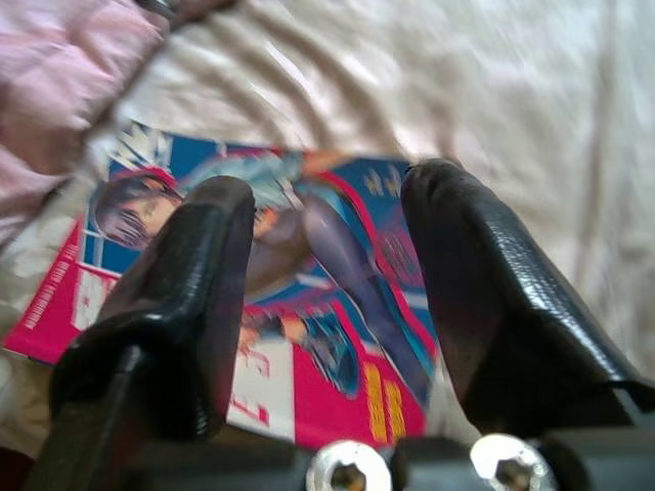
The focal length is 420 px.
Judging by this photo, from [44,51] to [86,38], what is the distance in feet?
0.10

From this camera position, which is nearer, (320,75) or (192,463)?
(192,463)

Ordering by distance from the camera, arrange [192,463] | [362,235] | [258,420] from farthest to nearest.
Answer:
1. [362,235]
2. [258,420]
3. [192,463]

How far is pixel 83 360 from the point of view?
0.209ft

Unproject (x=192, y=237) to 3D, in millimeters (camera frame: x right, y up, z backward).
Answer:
(-21, 1, -66)

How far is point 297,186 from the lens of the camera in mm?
232

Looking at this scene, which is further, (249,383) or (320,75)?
(320,75)

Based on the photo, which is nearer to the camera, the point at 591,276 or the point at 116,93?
the point at 591,276

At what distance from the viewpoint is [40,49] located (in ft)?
0.86

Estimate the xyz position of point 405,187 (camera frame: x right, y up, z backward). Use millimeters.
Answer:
(21, 14, -106)

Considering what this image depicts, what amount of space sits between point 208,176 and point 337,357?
13.2cm

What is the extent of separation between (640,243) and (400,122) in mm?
148

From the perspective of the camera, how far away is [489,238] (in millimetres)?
63

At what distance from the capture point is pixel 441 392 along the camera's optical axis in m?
0.18

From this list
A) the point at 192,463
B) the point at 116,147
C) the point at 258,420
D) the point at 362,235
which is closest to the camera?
the point at 192,463

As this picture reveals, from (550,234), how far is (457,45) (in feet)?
0.53

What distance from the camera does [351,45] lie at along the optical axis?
0.30 metres

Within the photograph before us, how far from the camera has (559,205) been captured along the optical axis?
22.1cm

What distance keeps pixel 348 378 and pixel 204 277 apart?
0.432 ft

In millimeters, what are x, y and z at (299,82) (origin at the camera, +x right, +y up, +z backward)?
(-17, 115, -290)

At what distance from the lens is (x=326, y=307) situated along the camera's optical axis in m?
0.20

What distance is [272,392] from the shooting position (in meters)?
0.18

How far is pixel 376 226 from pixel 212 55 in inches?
8.09
